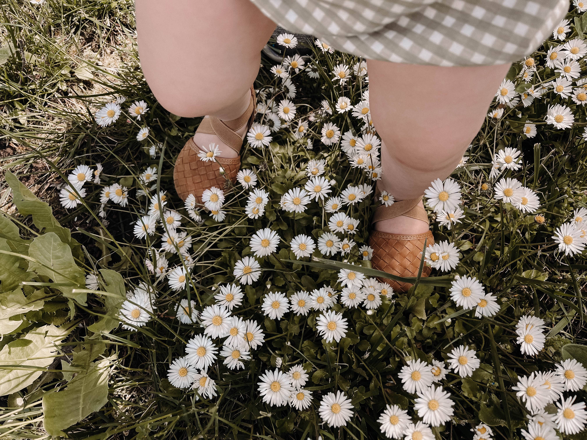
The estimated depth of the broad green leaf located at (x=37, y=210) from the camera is 373 mm.
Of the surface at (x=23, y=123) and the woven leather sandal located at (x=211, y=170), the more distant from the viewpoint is the surface at (x=23, y=123).
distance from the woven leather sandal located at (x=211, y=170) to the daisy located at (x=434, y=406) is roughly 250 mm
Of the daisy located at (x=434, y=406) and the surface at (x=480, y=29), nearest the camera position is the surface at (x=480, y=29).
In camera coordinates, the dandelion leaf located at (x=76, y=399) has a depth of 342 mm.
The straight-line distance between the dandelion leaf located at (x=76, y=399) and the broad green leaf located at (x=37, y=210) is 143 mm.
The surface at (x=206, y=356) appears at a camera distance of 340 mm.
